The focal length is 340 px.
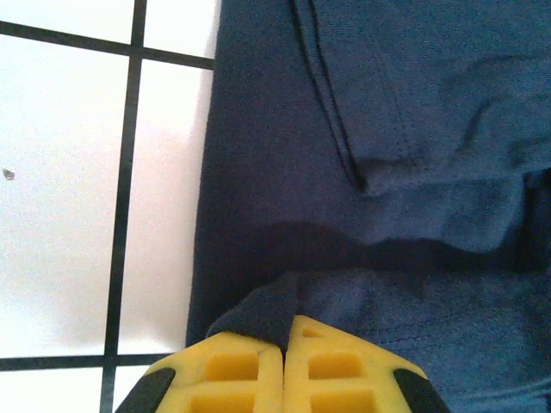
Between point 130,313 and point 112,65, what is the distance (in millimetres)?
81

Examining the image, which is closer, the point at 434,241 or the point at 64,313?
the point at 64,313

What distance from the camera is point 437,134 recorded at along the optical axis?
126 millimetres

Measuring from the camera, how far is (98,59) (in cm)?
10.9

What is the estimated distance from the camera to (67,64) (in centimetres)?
10.6

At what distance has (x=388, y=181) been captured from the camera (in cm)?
12.0

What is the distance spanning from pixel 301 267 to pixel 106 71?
9.0 centimetres

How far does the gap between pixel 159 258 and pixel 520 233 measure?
0.142m

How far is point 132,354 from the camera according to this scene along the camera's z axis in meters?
0.109

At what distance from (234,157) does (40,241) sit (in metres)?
0.065

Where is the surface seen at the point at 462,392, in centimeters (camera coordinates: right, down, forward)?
(6.6, 6.5, 11.8)

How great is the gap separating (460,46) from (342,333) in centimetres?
12.4

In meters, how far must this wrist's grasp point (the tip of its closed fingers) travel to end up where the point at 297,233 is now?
0.034

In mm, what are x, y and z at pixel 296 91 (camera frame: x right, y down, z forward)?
(8, -41, 119)

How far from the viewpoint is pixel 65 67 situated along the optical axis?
0.106 meters

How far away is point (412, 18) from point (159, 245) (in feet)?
0.412

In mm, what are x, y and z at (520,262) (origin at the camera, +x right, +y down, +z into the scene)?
(101, 22, 138)

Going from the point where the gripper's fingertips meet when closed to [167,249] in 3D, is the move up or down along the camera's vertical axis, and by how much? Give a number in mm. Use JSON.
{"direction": "up", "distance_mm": 21}

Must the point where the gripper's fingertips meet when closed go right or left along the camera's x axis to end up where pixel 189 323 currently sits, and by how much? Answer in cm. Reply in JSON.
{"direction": "left", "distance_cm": 2.9}

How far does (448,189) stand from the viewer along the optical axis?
13.0 centimetres

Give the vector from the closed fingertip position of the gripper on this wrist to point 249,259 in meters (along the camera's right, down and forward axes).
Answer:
(-0.009, -0.018, 0.018)

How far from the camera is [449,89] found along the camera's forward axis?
131 mm

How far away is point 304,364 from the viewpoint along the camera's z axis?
67 millimetres

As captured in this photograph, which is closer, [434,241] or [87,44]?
[87,44]
